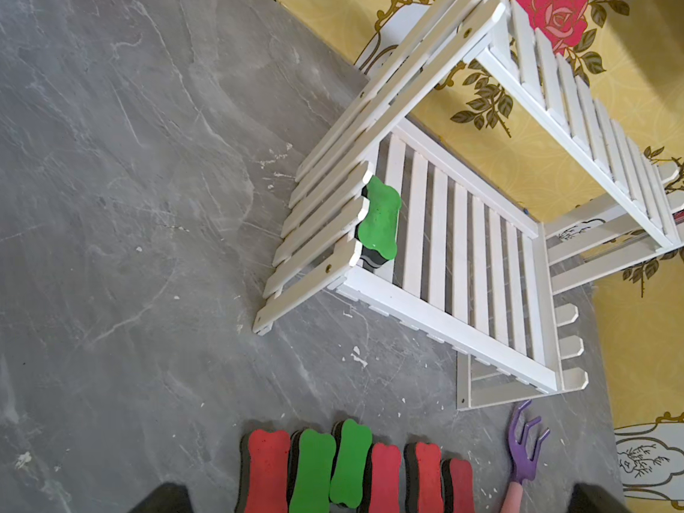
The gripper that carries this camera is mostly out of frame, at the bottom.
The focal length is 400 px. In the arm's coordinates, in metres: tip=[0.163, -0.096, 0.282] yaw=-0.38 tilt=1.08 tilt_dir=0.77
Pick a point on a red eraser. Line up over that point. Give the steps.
Red eraser: at (268, 446)
Spot straight below the gripper: (142, 500)
Error right in the image ≈ 0.086 m
Error up in the image ≈ 0.039 m
Image right, in the arm's axes = (cos(yaw), sin(yaw)) = (cos(-0.38), sin(-0.38)) = (0.929, -0.371)
Image up, in the arm's axes = (-sin(yaw), cos(yaw)) = (0.371, 0.929)
Move = error right × image right + error up × image up = 0.086 × (0.929, -0.371) + 0.039 × (0.371, 0.929) = (0.094, 0.004) m
Target = tip + move = (0.163, -0.096) + (0.094, 0.004) = (0.257, -0.092) m
Distance to move = √(0.094² + 0.004²) = 0.094 m
Lined up already (within 0.02 m)? 0.094 ≥ 0.02, so no
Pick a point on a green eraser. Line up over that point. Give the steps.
Green eraser: at (352, 434)
Spot straight below the gripper: (142, 500)
Error right in the image ≈ 0.174 m
Error up in the image ≈ 0.055 m
Image right, in the arm's axes = (cos(yaw), sin(yaw)) = (cos(-0.38), sin(-0.38)) = (0.929, -0.371)
Image up, in the arm's axes = (-sin(yaw), cos(yaw)) = (0.371, 0.929)
Move = error right × image right + error up × image up = 0.174 × (0.929, -0.371) + 0.055 × (0.371, 0.929) = (0.182, -0.013) m
Target = tip + move = (0.163, -0.096) + (0.182, -0.013) = (0.345, -0.109) m
Distance to move = √(0.182² + (-0.013)²) = 0.182 m
Lined up already (within 0.02 m)? 0.182 ≥ 0.02, so no
